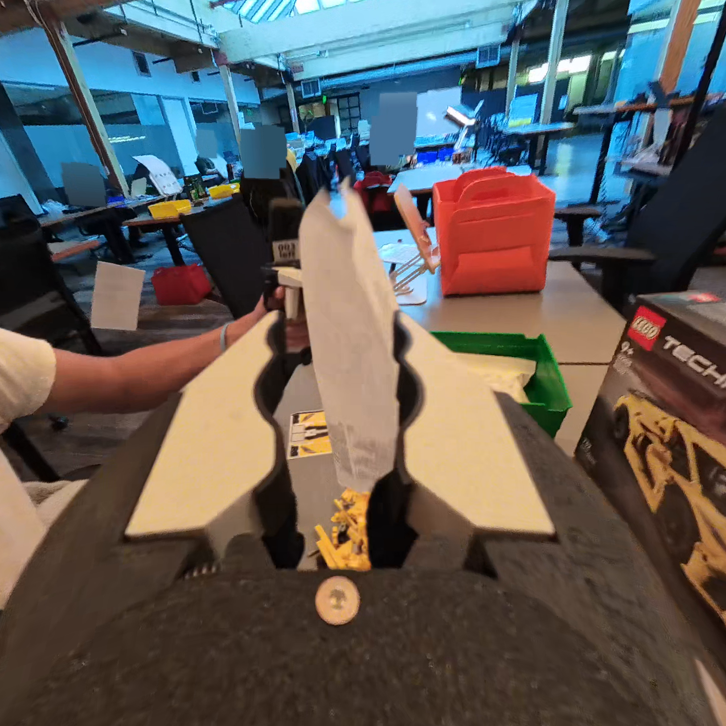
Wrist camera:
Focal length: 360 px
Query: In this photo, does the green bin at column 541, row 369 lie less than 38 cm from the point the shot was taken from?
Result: no
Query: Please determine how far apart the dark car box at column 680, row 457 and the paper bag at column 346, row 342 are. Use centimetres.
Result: 39.7 cm
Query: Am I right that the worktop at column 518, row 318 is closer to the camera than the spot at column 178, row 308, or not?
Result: yes
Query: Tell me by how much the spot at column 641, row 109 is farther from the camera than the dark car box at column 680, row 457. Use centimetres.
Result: 260.2 cm
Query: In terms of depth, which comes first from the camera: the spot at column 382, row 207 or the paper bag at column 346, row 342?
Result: the paper bag at column 346, row 342
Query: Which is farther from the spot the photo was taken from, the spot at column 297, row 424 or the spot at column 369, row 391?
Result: the spot at column 297, row 424
